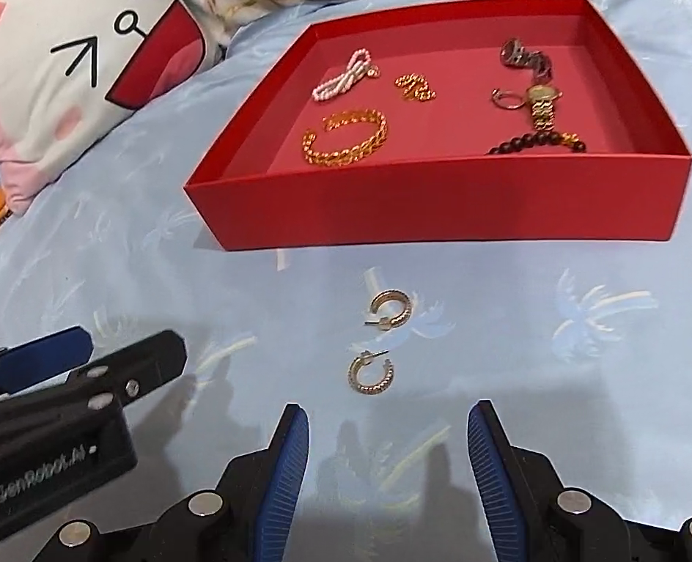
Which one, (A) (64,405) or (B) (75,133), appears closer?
(A) (64,405)

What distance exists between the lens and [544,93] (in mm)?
254

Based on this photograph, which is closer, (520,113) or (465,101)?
(520,113)

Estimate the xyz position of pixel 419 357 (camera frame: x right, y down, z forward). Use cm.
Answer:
(2.9, 3.1, 17.8)

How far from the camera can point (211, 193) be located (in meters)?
0.222

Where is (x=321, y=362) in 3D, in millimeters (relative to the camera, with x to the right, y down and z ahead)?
(-11, 34, 190)

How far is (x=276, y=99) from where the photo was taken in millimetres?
312

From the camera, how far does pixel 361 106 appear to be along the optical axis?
12.84 inches

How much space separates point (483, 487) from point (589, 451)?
62 mm

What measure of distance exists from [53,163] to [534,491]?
571 millimetres

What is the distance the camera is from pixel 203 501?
0.255ft

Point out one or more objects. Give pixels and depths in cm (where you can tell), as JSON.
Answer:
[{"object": "gold chain bangle", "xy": [345, 146]}, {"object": "dark watch", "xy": [525, 58], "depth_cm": 30.1}, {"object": "shallow red tray", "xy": [444, 216], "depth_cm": 20.2}, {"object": "dark bead bracelet", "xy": [534, 141]}, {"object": "small ring", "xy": [504, 100]}, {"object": "gold watch", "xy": [543, 102], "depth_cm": 25.1}]

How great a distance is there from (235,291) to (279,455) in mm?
149

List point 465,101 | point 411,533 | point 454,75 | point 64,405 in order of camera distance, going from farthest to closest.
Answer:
point 454,75 > point 465,101 > point 411,533 > point 64,405

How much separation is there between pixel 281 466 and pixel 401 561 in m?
0.069

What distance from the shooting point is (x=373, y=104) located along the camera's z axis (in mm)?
324

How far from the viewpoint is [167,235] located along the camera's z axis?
0.291 meters

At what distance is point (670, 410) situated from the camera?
13.0 centimetres
